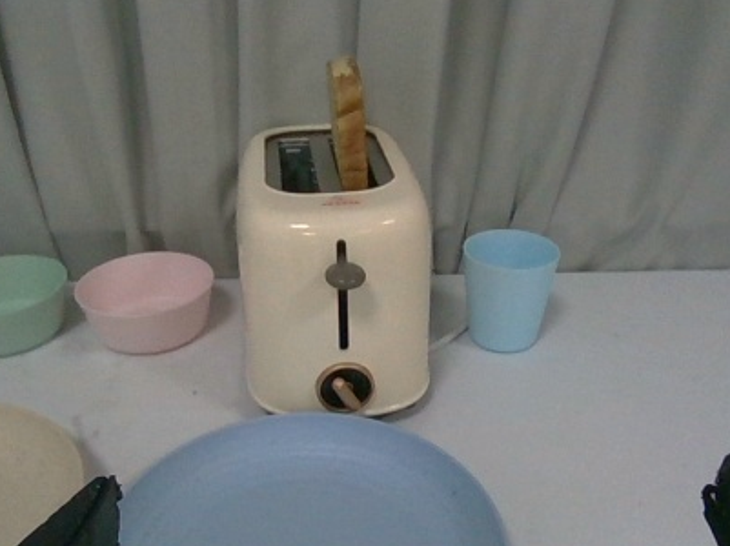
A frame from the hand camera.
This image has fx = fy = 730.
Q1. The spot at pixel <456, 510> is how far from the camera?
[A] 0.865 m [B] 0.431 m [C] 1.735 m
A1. B

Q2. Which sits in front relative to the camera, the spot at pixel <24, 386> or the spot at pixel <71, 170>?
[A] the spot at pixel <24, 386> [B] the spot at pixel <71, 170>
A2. A

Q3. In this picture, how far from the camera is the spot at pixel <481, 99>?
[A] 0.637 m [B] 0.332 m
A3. A

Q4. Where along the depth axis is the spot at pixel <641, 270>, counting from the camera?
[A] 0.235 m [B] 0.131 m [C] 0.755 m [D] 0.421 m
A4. C

